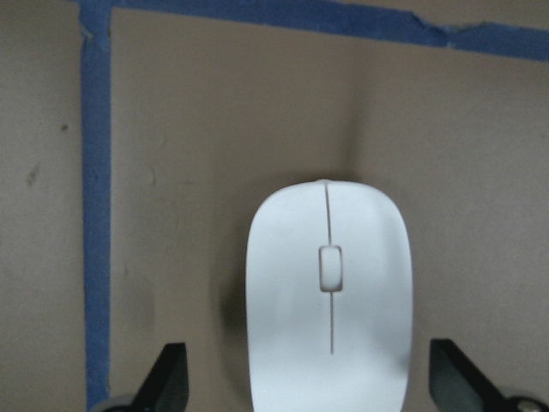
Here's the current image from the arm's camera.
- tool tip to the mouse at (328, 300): 3.6 centimetres
